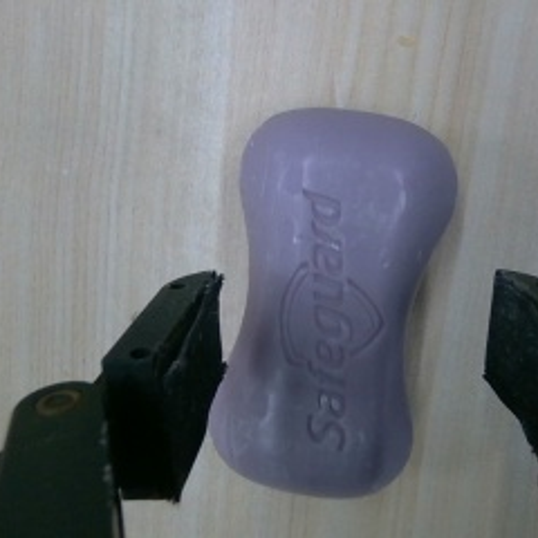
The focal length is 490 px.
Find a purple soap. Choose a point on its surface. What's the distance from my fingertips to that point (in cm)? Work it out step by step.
Where the fingertips would meet: at (357, 301), depth ≈ 11.4 cm
Purple soap: at (346, 173), depth ≈ 11.1 cm
Forward = object depth − fingertip depth = 11.1 − 11.4 = -0.3 cm
Right of the fingertips ≈ -0.3 cm
Down from the fingertips ≈ -2.9 cm
Straight-line distance = √(forward² + right² + down²) = √((-0.3)² + (-0.3)² + (-2.9)²) = 2.9 cm
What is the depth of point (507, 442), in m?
0.140
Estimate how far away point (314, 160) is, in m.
0.112
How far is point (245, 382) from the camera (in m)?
0.116
